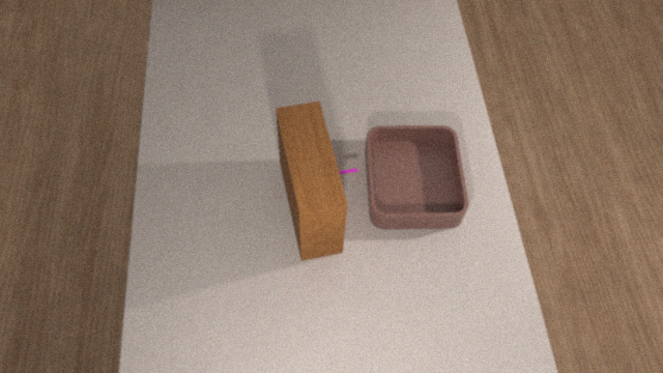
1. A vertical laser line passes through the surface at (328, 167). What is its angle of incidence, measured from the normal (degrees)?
About 0 deg
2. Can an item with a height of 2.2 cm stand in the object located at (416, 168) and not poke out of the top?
Yes
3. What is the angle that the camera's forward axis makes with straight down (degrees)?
About 31 deg
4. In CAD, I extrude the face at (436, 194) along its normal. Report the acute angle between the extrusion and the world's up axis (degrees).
About 0 deg
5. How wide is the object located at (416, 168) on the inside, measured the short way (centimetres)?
About 14.7 cm
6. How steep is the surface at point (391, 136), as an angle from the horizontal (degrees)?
About 88 deg
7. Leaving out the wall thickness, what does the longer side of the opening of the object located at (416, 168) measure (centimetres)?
About 16.9 cm
